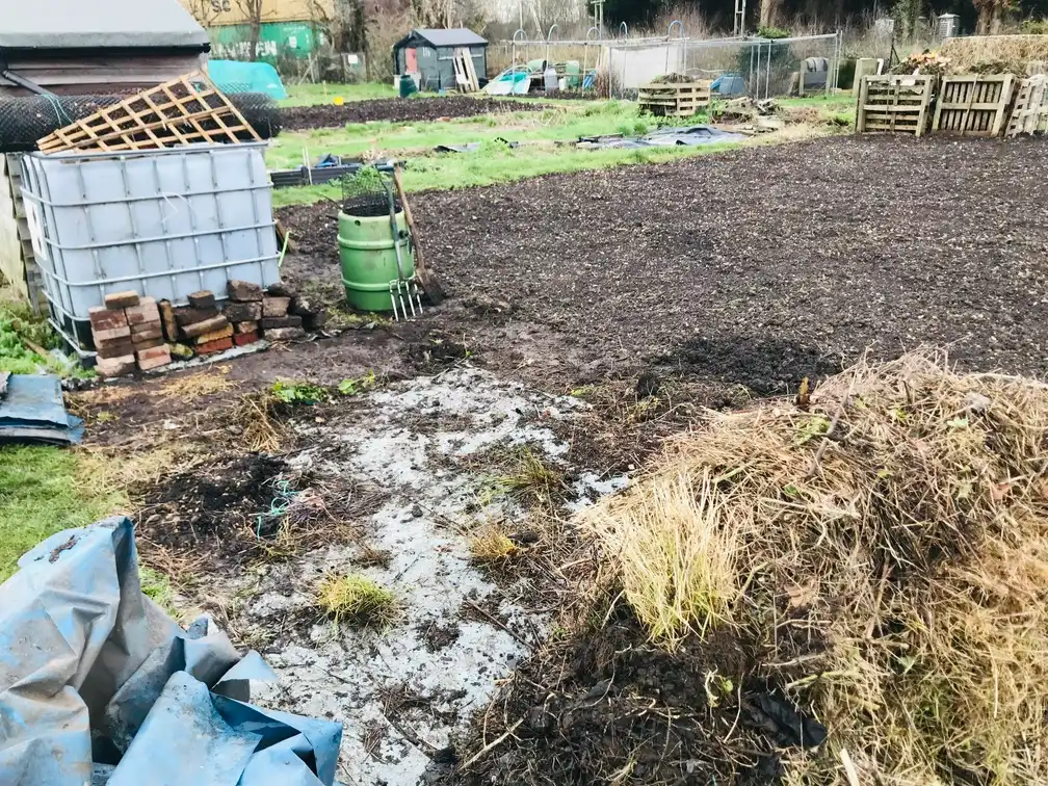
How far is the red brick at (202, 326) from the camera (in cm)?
654.3
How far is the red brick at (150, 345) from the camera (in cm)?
635.9
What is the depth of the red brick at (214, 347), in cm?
662.9
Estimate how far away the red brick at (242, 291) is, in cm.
669.3
